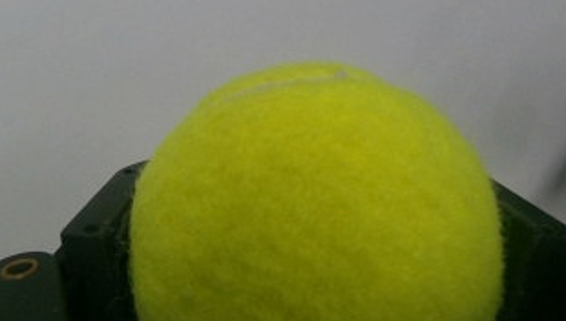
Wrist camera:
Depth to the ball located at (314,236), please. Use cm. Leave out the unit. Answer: 5.6
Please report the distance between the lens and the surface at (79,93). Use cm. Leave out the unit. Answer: 18.4
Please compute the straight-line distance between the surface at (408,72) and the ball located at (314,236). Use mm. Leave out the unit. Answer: 220
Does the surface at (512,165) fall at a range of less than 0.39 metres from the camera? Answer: Yes.
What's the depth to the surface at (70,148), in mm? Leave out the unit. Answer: 173
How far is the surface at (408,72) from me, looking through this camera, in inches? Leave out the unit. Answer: 10.0
